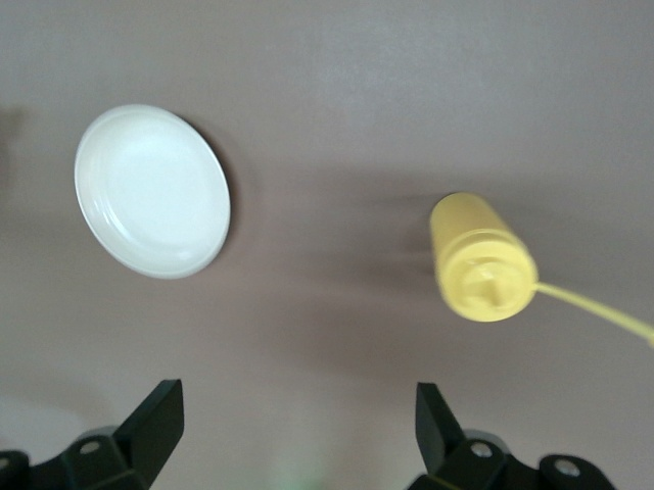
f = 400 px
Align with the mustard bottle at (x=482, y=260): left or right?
right
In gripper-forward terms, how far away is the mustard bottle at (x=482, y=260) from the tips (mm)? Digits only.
103
